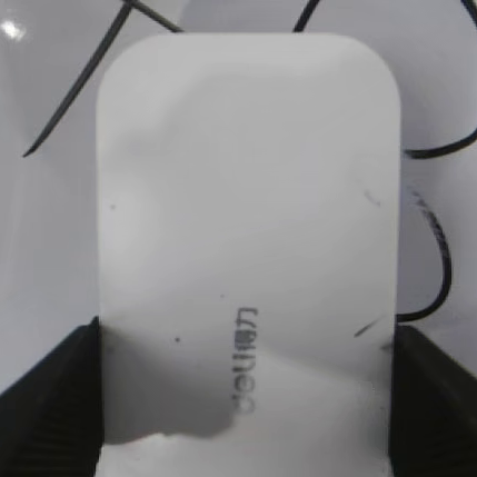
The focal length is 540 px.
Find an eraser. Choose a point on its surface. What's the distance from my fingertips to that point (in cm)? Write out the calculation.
Where the fingertips would meet: at (244, 361), depth ≈ 12.1 cm
Eraser: at (247, 200), depth ≈ 11.1 cm
Ahead = object depth - fingertip depth = 11.1 - 12.1 = -1.0 cm
Right of the fingertips ≈ 0.1 cm
Down from the fingertips ≈ -3.5 cm
Total distance = √(ahead² + right² + down²) = √((-1.0)² + 0.1² + (-3.5)²) = 3.6 cm
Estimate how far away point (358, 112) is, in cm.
10.9
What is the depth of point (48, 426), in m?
0.086
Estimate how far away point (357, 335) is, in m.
0.111
